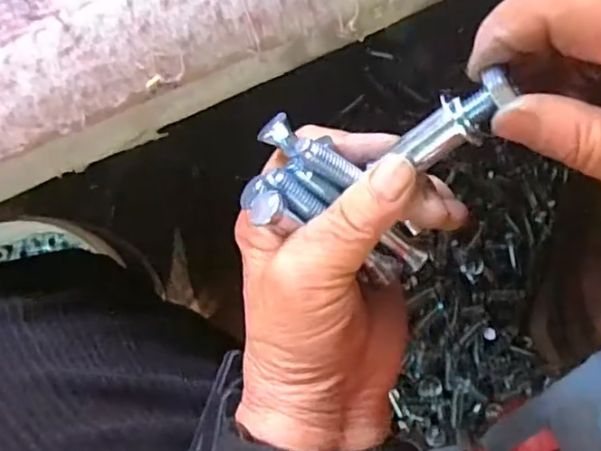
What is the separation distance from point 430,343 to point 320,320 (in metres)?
0.457

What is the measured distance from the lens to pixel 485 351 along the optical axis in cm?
64.2

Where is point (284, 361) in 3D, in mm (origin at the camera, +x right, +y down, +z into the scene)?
(-5, 48, 220)

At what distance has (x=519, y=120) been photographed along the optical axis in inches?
7.31

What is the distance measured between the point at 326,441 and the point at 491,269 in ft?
1.555

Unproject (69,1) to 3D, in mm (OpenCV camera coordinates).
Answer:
(-93, -91, 248)

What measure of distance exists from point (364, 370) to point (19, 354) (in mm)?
231

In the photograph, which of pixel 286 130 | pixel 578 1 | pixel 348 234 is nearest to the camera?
pixel 578 1

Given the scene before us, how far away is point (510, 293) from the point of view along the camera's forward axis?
64.8 centimetres

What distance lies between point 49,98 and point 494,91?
6.68 inches

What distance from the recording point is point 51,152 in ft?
0.882

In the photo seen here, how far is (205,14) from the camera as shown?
0.245 meters

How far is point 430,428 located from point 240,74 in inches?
20.27

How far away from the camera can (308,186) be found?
0.219m

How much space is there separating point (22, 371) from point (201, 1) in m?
0.246

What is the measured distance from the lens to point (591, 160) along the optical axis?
0.180 metres

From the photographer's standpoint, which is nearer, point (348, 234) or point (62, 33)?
point (348, 234)

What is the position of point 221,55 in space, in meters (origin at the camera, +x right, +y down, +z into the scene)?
(-0.032, -0.070, 0.250)

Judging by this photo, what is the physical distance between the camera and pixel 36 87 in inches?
9.56

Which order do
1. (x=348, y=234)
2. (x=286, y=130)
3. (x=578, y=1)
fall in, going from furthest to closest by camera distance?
(x=286, y=130), (x=348, y=234), (x=578, y=1)

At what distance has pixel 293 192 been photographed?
0.218 metres

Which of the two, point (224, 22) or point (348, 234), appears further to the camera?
point (224, 22)
